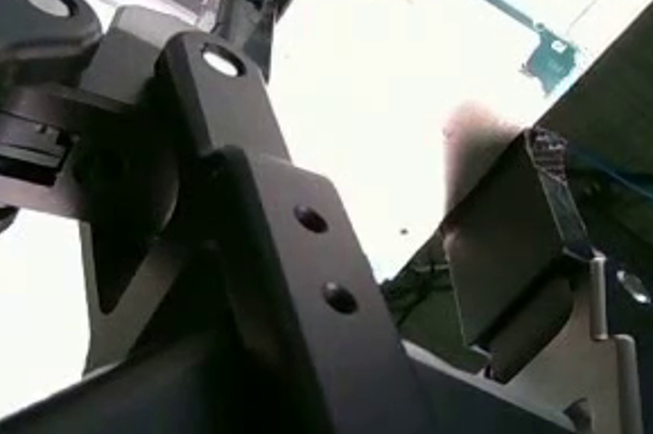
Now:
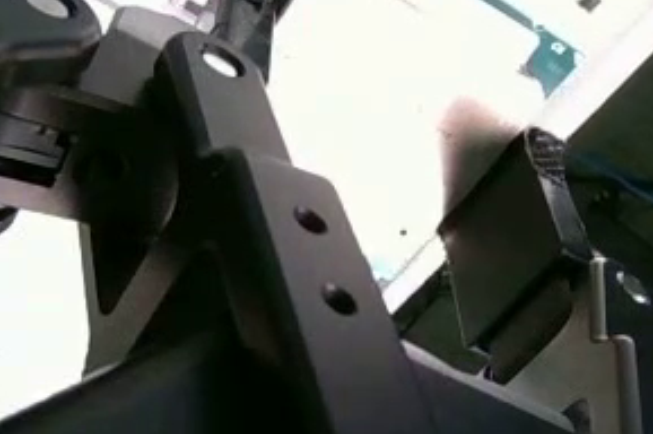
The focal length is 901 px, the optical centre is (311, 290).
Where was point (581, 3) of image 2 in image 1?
out of view
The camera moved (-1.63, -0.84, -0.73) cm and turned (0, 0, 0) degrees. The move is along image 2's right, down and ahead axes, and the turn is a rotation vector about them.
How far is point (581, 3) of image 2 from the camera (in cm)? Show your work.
Match in image 1: out of view, so can't triangulate
Depth ≈ 40.5 cm
